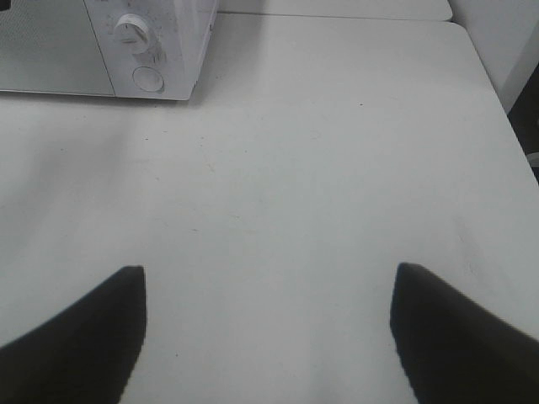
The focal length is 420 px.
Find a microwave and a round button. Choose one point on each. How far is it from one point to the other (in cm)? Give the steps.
Microwave: at (181, 50), depth ≈ 47.0 cm
Round button: at (147, 77), depth ≈ 49.9 cm
Offset in the image plane ≈ 5.1 cm
Depth offset = 49.9 − 47.0 = 2.9 cm
Distance = √(offset in the image plane² + depth offset²) = √(5.1² + 2.9²) = 5.9 cm
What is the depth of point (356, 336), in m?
0.355
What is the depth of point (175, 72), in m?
0.492
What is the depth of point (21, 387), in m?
0.063
